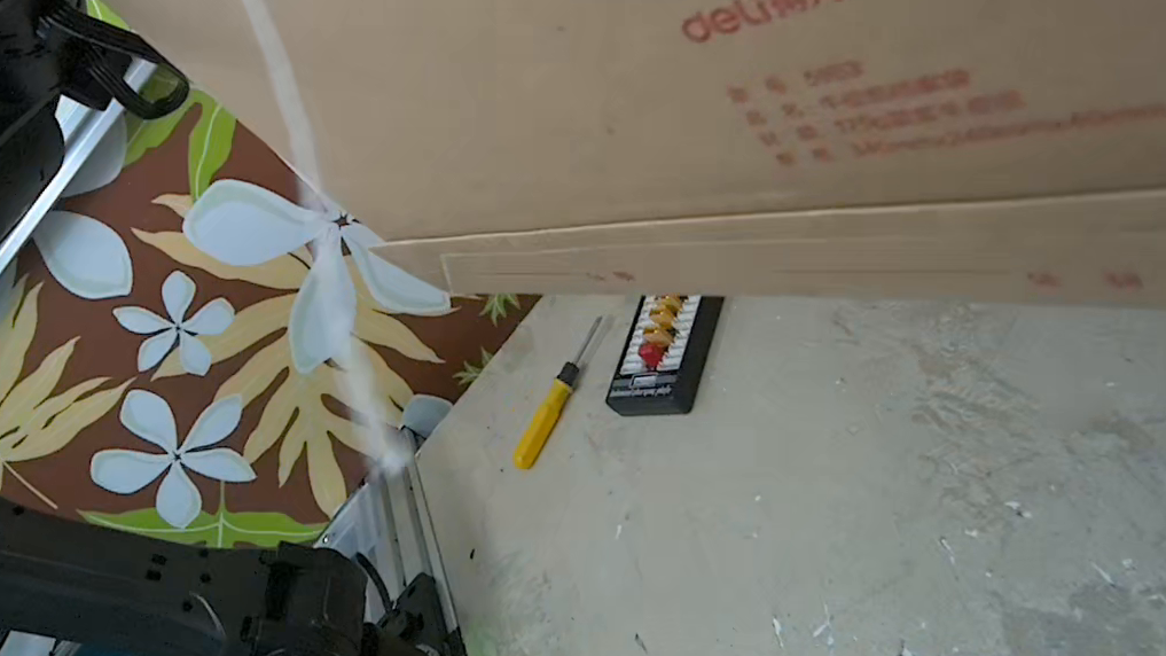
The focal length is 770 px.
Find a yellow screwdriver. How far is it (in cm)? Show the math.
Location: (569, 376)
Endpoints: (519, 468), (599, 315)
Apparent span = sqrt((599 - 519)^2 + (468 - 315)^2) = 173 px
True span ≈ 13.7 cm
Depth = focal length * true span / apparent span = 770 * 13.7 / 173 = 61.0 cm
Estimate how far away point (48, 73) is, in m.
0.275
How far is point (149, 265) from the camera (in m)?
0.699
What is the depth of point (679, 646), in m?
0.421
